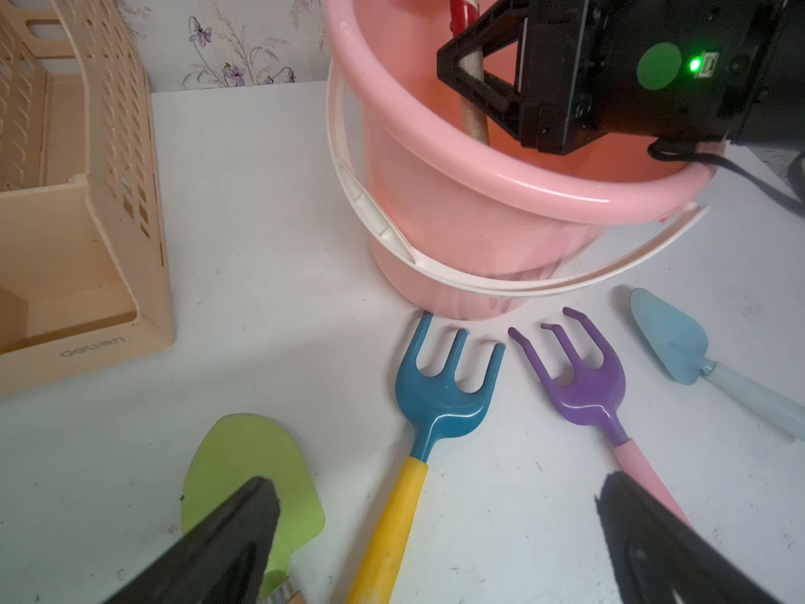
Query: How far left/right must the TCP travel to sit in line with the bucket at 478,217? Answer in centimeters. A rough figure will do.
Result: right: 2
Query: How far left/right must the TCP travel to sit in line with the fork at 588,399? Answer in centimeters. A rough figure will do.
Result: right: 12
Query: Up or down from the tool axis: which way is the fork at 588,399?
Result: down
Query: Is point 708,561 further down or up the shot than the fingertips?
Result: down
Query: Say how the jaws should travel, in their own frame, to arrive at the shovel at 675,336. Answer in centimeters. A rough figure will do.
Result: right: 23, down: 9 and forward: 21
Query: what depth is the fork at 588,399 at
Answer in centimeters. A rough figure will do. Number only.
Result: 27
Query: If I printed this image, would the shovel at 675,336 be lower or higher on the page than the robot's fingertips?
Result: higher
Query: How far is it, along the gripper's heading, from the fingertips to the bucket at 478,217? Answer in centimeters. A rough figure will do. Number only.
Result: 10
